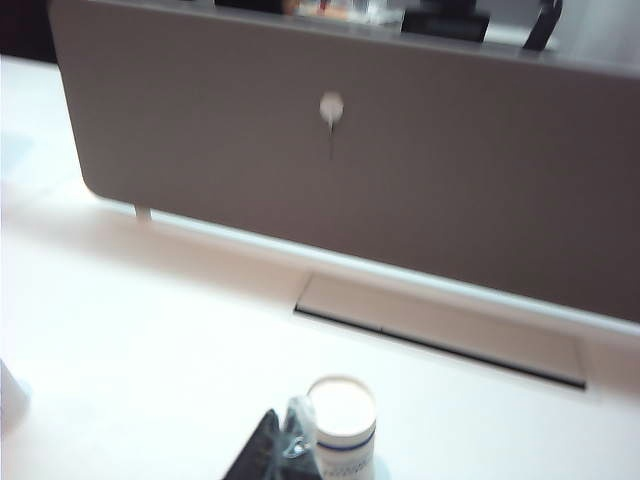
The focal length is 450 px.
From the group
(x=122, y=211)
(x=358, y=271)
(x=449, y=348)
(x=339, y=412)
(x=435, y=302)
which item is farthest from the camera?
(x=122, y=211)

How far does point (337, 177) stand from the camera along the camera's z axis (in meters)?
0.632

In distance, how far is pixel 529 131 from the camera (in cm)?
53.3

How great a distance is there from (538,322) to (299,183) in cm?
39.1

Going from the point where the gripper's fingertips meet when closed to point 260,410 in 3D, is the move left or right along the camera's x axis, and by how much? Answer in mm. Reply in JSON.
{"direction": "left", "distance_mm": 61}

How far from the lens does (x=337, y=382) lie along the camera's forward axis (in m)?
0.345

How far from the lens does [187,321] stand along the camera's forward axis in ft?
1.924

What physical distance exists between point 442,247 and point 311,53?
12.29 inches

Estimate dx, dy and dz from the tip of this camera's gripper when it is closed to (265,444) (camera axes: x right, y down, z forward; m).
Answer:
(-0.002, 0.001, -0.011)

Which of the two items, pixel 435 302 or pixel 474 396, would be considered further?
pixel 435 302

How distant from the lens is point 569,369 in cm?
57.4

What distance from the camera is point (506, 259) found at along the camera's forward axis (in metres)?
0.625

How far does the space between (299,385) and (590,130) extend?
1.435ft

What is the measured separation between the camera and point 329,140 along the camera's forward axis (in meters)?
0.607

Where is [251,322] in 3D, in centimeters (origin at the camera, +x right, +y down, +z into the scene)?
(-9.7, 11.0, 59.5)

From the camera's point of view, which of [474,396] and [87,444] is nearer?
[87,444]

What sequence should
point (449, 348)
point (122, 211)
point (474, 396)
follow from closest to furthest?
1. point (474, 396)
2. point (449, 348)
3. point (122, 211)

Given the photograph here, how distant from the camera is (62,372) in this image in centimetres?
50.3

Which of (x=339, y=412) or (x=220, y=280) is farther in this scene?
(x=220, y=280)

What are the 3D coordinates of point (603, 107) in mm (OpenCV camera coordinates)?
(304, -144, 500)

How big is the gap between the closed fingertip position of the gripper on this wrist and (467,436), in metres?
0.453

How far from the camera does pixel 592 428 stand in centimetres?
50.5

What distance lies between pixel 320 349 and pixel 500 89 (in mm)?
373

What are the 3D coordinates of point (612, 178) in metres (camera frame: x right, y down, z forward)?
(0.335, -0.070, 0.534)

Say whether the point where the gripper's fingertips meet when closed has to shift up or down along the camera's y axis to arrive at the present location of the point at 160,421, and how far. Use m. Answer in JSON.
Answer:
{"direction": "down", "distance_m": 0.149}

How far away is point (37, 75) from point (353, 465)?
1.517m

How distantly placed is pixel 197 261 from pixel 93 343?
0.631 ft
